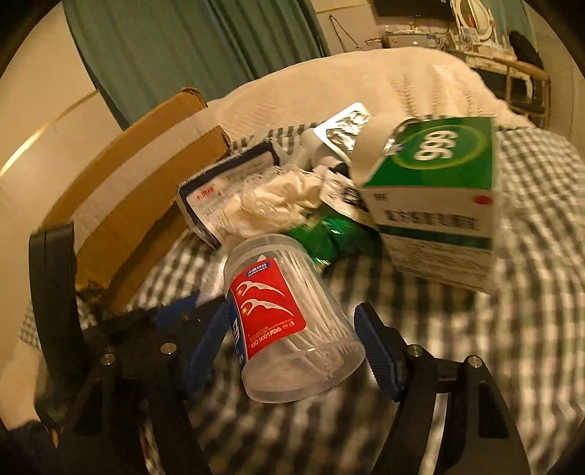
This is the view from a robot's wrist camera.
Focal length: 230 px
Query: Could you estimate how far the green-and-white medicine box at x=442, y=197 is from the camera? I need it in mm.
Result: 78 millimetres.
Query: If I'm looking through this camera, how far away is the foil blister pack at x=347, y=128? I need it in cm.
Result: 19.2 centimetres.
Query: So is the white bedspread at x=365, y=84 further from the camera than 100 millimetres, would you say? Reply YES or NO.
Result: YES.
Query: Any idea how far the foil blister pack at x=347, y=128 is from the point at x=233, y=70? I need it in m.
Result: 2.268 metres.
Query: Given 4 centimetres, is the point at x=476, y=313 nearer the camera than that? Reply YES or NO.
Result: NO.
